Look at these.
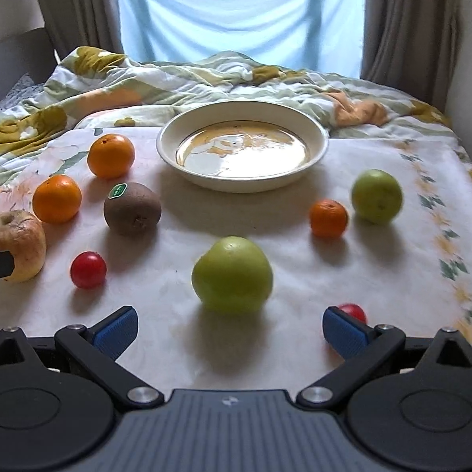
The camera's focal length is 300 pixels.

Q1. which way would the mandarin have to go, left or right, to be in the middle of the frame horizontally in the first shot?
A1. left

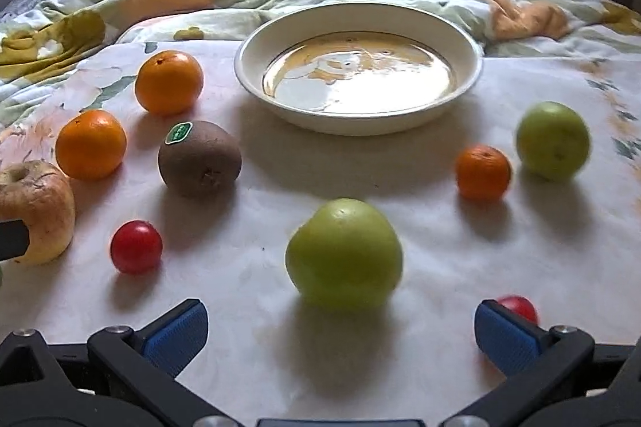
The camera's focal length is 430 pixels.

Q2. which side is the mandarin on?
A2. right

